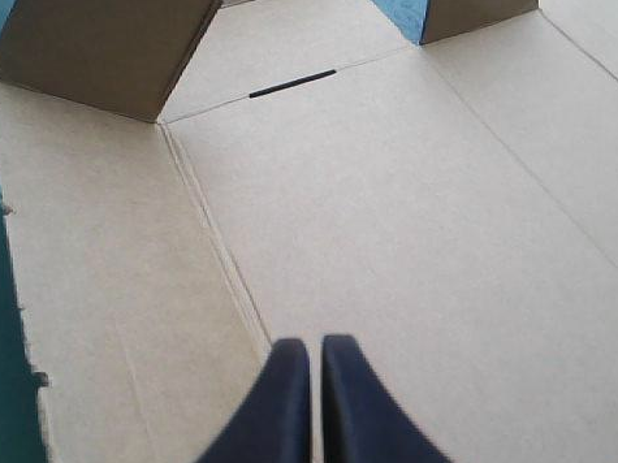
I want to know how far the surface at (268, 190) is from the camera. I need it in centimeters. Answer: Somewhere near 32.8 centimeters.
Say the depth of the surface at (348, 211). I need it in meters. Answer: About 0.315 meters from the camera.
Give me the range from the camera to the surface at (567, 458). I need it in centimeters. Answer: Its depth is about 24.1 centimeters.
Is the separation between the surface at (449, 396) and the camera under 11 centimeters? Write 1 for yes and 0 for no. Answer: 0
